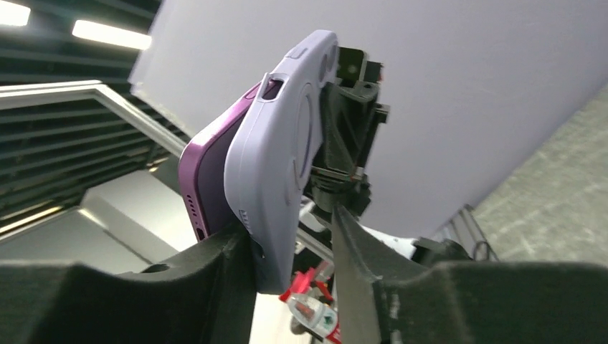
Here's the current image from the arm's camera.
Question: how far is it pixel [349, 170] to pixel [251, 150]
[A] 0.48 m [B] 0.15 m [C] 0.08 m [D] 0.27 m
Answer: B

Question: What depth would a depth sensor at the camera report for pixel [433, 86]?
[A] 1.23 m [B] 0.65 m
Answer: B

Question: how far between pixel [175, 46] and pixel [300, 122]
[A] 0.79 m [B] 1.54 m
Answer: A

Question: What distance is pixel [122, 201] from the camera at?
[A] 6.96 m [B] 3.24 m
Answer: B

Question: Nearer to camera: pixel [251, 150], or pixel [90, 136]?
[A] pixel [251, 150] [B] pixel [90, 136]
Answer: A

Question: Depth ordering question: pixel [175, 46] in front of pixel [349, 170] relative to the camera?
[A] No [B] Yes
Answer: A

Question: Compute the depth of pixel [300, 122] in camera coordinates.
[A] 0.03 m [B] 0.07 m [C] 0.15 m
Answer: C

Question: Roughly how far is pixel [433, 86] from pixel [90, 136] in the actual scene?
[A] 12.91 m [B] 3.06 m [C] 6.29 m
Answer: B

